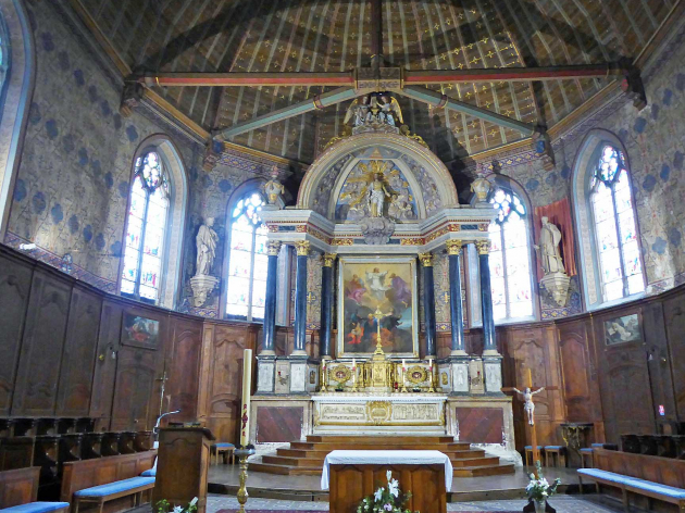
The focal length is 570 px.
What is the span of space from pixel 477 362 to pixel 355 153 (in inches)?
258

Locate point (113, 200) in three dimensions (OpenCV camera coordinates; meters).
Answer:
(-5.01, -1.23, 12.48)

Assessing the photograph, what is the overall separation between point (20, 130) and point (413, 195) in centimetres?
994

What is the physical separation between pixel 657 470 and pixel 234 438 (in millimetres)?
9742

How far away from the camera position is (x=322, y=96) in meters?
14.1

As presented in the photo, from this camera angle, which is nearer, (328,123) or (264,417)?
(264,417)

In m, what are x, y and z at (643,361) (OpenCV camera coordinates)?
(6.39, 2.23, 11.90)

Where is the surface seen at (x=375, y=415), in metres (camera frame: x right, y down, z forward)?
(0.79, 3.76, 13.35)

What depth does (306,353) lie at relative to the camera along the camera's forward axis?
14.3 m

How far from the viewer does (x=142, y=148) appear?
13727 mm

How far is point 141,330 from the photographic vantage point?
12.8m

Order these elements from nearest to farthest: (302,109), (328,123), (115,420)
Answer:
1. (115,420)
2. (302,109)
3. (328,123)

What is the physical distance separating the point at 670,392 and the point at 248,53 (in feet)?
43.1

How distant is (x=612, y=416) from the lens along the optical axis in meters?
12.6

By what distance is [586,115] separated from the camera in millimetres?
13979

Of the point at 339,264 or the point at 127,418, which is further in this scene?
the point at 339,264

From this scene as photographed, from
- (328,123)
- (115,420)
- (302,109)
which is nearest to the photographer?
(115,420)

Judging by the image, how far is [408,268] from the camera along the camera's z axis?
15752 mm

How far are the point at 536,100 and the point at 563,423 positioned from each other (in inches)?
331

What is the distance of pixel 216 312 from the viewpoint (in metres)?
14.9

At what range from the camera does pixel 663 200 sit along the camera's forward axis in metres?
11.5

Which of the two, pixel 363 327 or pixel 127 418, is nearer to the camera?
pixel 127 418

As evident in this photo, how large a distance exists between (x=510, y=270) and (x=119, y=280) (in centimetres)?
1016
